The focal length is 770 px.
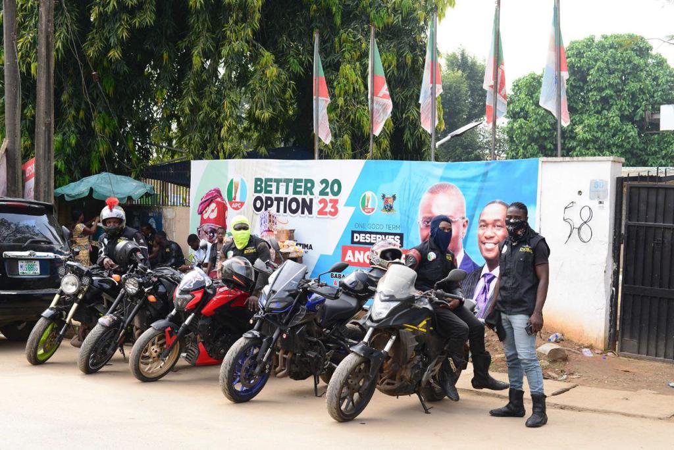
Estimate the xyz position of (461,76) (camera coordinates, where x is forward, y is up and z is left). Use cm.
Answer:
(5338, 1028, -859)

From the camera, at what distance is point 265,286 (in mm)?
6898

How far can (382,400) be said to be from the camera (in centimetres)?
713

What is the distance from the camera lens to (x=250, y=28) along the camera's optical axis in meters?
15.8

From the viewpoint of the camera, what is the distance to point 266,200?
12.9 meters

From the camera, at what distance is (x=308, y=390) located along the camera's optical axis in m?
7.59

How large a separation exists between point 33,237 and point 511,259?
19.1 feet

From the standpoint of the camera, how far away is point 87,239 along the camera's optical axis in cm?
1491

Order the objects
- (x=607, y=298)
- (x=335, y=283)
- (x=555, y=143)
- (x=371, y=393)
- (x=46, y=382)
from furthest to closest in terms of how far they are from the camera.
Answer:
(x=555, y=143) → (x=335, y=283) → (x=607, y=298) → (x=46, y=382) → (x=371, y=393)

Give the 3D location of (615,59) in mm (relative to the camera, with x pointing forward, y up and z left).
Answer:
(38375, 8242, -13846)

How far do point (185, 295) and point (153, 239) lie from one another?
27.6ft

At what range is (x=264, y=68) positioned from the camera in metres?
15.9

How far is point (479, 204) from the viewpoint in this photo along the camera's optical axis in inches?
396

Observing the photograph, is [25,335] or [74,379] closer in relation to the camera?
[74,379]

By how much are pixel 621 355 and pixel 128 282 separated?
5.55 metres

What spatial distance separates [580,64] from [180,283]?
117ft

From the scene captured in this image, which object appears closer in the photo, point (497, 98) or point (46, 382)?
point (46, 382)

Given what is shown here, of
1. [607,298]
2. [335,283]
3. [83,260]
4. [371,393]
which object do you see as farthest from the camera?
[83,260]

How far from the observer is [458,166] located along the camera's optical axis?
408 inches

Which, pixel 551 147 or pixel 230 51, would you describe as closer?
pixel 230 51

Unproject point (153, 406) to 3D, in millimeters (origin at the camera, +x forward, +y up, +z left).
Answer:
(6566, -1550, 1562)

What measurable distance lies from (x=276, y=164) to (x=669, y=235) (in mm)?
6431

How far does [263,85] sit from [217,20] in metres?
1.83
